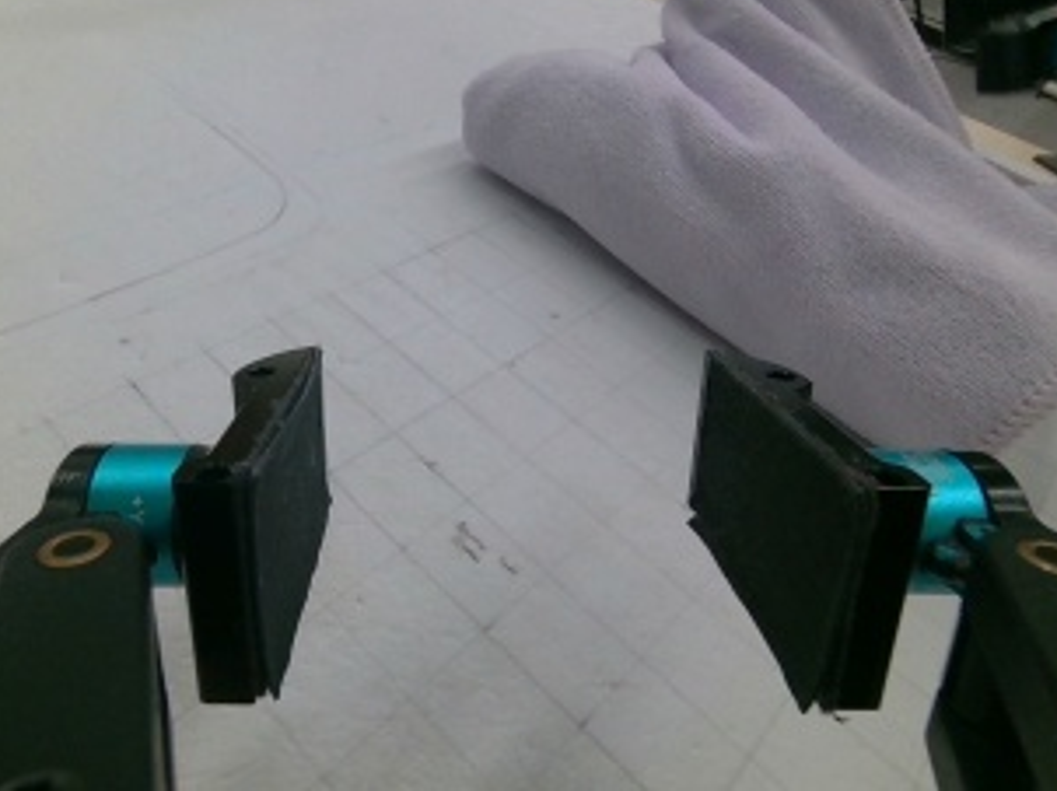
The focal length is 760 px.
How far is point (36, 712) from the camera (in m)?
0.050
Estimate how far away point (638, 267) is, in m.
0.235
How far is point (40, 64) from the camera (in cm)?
27.8
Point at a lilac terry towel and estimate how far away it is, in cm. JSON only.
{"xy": [754, 155], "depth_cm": 21.0}
